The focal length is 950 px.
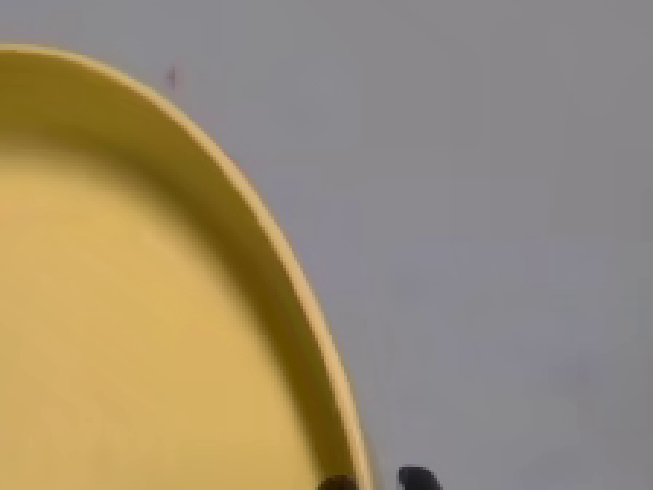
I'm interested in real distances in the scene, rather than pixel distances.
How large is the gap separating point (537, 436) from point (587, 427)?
26mm

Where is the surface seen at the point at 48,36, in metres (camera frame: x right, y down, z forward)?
(-0.165, -0.125, 0.563)

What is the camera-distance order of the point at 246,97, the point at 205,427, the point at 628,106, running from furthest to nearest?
the point at 246,97 > the point at 628,106 > the point at 205,427

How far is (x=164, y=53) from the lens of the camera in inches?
20.94

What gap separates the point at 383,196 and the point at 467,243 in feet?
0.17

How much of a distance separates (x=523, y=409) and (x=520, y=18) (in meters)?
0.20

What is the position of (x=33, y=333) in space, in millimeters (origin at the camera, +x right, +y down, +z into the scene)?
(-47, 14, 153)

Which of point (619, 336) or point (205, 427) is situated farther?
point (619, 336)

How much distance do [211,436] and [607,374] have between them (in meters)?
0.36

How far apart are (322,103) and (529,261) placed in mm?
135

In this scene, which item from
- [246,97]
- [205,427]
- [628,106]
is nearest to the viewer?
[205,427]

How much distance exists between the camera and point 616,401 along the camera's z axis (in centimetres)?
46.5

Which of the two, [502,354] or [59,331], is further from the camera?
[502,354]

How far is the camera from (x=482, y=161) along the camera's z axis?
0.47 m

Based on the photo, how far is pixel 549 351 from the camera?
47.3cm

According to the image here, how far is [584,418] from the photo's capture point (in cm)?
47.3

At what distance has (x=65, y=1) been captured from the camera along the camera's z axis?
55.3 cm

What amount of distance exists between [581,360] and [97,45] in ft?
1.06

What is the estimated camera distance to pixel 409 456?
0.52 m

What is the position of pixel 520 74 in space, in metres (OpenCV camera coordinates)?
(0.094, -0.083, 0.453)

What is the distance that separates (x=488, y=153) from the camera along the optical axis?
1.533ft

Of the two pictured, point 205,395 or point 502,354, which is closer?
point 205,395

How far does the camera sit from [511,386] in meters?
0.49
